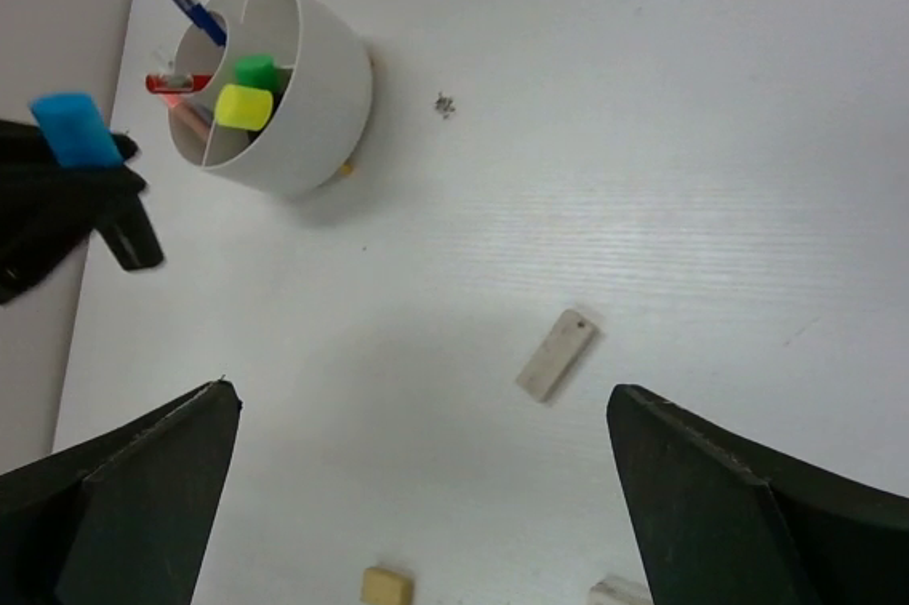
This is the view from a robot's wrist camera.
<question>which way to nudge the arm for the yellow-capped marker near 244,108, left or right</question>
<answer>left</answer>
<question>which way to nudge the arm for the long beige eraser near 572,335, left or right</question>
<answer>right</answer>
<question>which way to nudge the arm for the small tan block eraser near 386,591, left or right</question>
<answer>left</answer>
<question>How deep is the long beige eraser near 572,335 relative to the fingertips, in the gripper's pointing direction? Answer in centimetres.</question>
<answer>14.1 centimetres</answer>
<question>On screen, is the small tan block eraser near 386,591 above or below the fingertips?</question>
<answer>below</answer>
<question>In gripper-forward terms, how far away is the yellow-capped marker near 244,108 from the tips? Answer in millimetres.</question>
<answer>264 millimetres</answer>
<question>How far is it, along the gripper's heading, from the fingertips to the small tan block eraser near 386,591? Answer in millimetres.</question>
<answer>45 millimetres</answer>
